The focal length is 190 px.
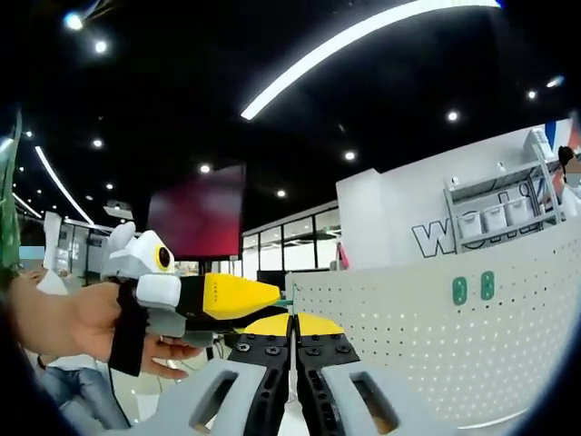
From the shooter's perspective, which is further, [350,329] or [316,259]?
[316,259]

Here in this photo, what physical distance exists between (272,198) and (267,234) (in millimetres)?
1439

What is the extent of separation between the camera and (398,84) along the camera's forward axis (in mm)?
1541

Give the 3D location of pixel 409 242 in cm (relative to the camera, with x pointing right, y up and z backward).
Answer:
(159.1, -23.2, -228.3)

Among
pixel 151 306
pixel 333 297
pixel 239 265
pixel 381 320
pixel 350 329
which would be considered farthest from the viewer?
pixel 239 265

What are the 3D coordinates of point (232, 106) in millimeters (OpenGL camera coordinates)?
(-750, 1463, -1962)

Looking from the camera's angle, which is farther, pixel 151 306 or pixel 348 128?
pixel 348 128

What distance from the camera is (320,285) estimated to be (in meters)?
0.399

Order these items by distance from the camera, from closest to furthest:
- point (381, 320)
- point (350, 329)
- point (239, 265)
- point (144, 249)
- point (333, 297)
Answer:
point (144, 249), point (381, 320), point (350, 329), point (333, 297), point (239, 265)

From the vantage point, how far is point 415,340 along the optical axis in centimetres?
23.0

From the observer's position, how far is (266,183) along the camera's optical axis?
12.397 ft

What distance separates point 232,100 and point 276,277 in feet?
8.578

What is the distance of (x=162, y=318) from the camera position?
0.096 metres

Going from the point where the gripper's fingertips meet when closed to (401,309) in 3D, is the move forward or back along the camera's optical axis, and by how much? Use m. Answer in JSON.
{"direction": "forward", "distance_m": 0.137}

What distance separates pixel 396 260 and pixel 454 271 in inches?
98.76

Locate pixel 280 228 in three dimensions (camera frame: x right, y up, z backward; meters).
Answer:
(-0.332, -0.087, -5.046)

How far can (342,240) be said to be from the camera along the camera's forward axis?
285.0 centimetres

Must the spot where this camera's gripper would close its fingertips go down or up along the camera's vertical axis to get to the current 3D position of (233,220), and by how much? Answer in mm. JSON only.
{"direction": "up", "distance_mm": 72}

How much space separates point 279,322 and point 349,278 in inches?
11.34

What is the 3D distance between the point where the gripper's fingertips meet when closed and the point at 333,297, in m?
0.269

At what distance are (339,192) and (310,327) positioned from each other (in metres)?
3.105

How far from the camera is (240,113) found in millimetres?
1547

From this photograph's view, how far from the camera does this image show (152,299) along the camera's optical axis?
0.090 m

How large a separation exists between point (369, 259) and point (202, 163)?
310.2cm

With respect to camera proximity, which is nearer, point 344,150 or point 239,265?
point 344,150

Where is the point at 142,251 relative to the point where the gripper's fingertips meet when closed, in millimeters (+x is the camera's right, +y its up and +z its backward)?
(-152, 31, -10)

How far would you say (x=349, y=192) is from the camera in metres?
2.910
